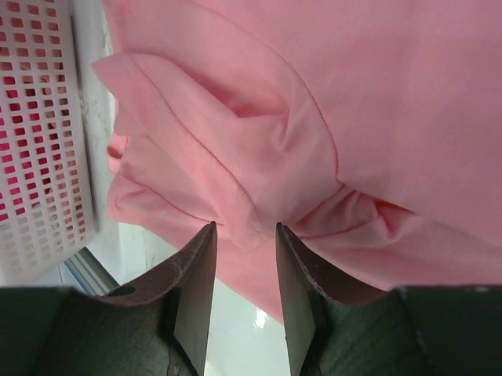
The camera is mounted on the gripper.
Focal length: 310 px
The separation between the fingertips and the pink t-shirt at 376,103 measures 8.0 centimeters.
